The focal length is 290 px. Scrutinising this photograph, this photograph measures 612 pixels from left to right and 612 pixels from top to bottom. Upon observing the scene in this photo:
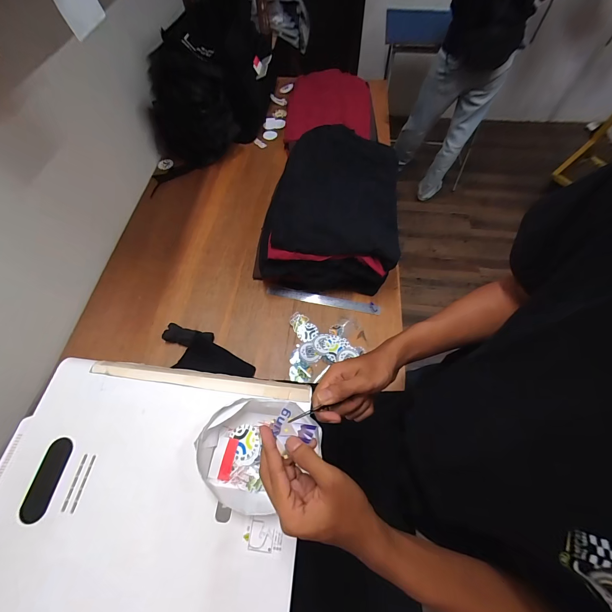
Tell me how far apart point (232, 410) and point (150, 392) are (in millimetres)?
177

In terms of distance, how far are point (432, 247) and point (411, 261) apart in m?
0.210

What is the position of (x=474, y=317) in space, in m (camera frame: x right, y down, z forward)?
(0.247, 0.017, 0.426)

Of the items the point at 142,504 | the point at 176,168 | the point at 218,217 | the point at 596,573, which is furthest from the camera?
the point at 176,168

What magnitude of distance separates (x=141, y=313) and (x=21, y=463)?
416 mm

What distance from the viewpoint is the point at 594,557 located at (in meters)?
0.201

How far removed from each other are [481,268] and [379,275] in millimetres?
1393

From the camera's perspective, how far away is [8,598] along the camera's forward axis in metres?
0.416

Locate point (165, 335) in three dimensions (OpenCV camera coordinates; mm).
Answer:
(-367, 77, 760)

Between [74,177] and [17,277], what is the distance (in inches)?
12.02

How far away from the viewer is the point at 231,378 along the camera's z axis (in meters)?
0.574

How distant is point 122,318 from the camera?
0.817 metres

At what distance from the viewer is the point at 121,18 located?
3.487 feet

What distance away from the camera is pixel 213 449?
490 millimetres

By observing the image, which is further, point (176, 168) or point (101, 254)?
point (176, 168)

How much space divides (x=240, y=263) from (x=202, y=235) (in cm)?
17.4

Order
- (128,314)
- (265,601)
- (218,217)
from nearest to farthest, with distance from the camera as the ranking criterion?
(265,601) < (128,314) < (218,217)

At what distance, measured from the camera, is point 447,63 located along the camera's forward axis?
4.728ft

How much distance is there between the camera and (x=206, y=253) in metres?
0.928

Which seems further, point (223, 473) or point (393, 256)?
point (393, 256)

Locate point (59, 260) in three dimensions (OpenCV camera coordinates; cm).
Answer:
(-68.8, -12.7, 81.3)

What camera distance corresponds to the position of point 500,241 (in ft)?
6.368
